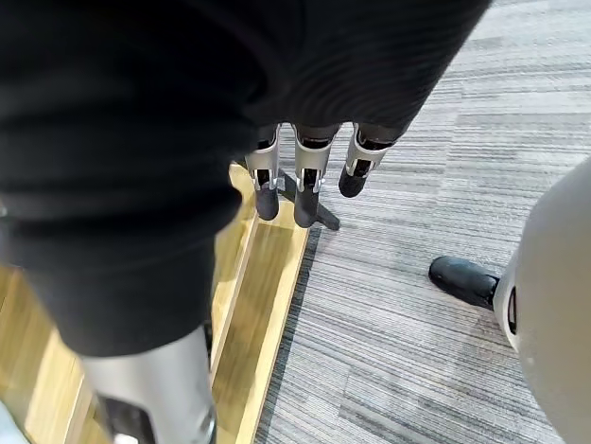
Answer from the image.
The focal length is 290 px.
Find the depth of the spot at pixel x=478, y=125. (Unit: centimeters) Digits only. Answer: 57.7
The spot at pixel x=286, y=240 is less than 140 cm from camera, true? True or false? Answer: true
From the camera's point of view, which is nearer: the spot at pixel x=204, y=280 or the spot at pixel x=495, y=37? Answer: spot at pixel x=204, y=280
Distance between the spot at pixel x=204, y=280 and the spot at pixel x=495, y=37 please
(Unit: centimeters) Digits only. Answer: 79.0
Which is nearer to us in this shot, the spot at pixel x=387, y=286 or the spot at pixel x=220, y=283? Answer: spot at pixel x=220, y=283
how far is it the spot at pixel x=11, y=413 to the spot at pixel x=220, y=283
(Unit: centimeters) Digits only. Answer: 28.1
